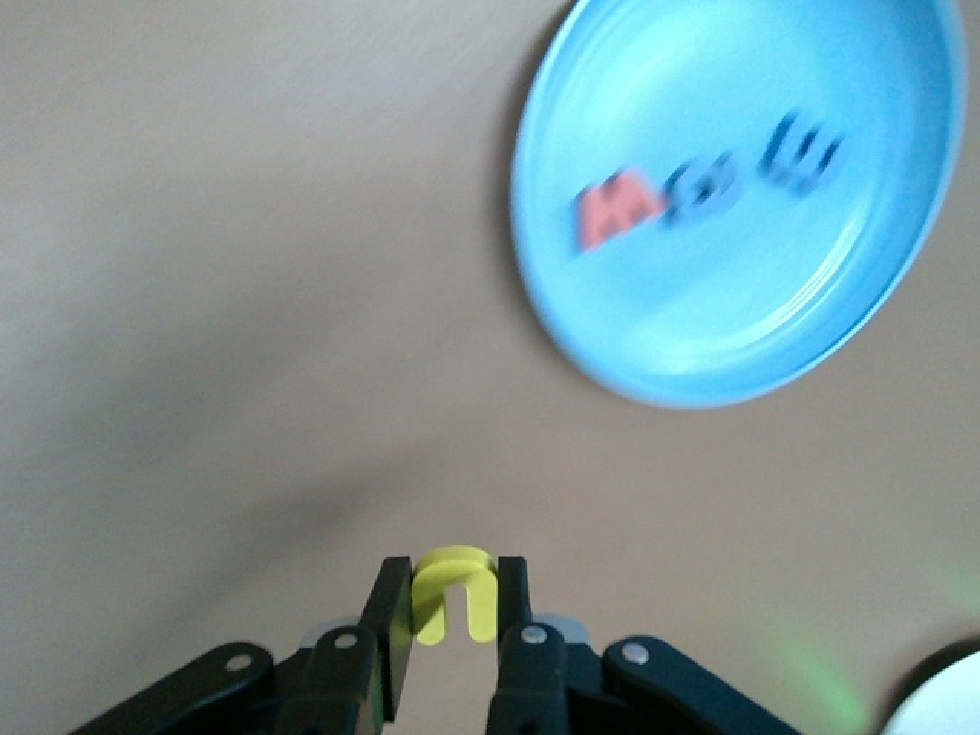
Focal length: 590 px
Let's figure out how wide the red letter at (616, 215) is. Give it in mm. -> 22 mm
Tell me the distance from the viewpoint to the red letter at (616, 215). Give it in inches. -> 9.5 in
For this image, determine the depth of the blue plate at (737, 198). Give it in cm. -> 25.1 cm
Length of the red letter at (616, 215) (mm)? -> 34 mm
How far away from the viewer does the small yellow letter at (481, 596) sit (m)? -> 0.147 m
